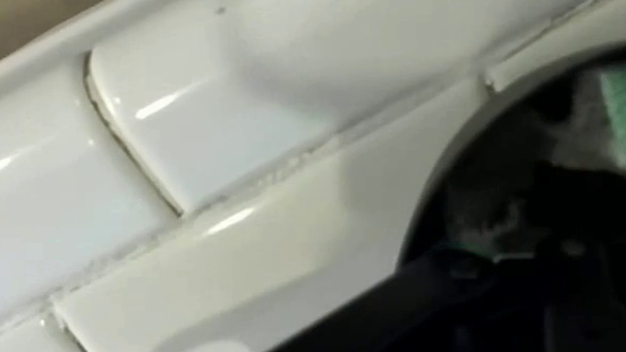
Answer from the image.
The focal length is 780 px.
farther target (pixel x=608, y=323, pixel x=53, y=323)	pixel x=53, y=323
depth of pixel x=256, y=190 (centimeters)	17.9
distance camera to pixel x=292, y=52 (centimeters)	16.7
pixel x=198, y=47 z-depth (centimeters)	16.7
